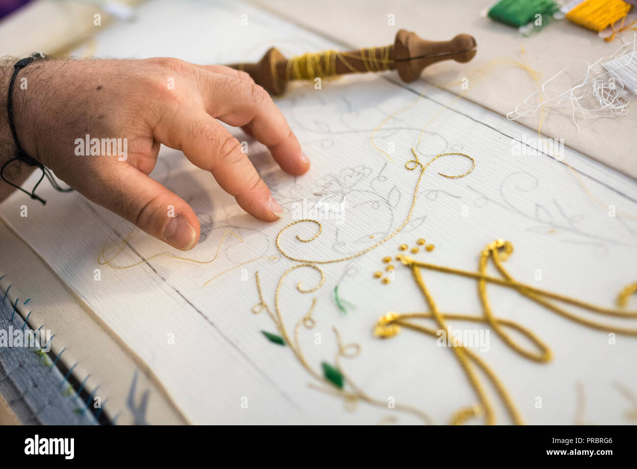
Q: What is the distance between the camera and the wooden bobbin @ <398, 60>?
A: 15.9 in
